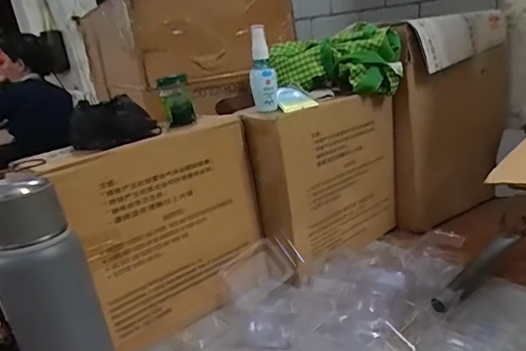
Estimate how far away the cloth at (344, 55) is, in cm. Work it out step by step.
Edge pixels: (270, 55), (400, 60)
True span ≈ 22.0 cm
Span in pixels = √((400 - 270)² + (60 - 55)²) = 130 px
Focal length ≈ 460 px
Depth = focal length · true span / span in pixels = 460 · 22.0 / 130 = 77.8 cm
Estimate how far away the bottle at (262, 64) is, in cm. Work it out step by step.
Edge pixels: (254, 24), (268, 112)
True span ≈ 12.9 cm
Span in pixels = √((268 - 254)² + (112 - 24)²) = 89 px
Depth = focal length · true span / span in pixels = 460 · 12.9 / 89 = 66.7 cm
